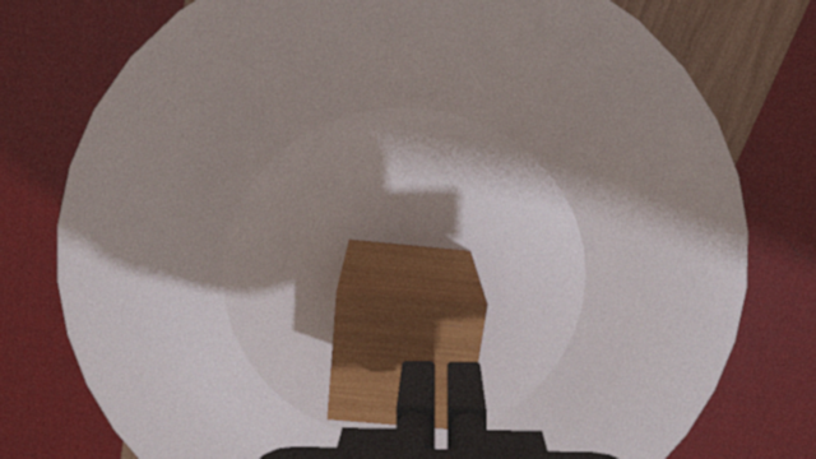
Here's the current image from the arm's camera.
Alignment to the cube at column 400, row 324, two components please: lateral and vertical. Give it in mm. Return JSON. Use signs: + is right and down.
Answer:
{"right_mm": -13, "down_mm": -11}
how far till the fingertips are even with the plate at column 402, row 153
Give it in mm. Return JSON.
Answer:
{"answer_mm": 74}
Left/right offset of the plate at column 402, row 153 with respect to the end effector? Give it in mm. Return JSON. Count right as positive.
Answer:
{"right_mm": -16}
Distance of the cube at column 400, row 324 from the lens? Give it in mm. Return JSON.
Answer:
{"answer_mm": 192}
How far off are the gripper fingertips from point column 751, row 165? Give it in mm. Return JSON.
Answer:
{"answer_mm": 159}
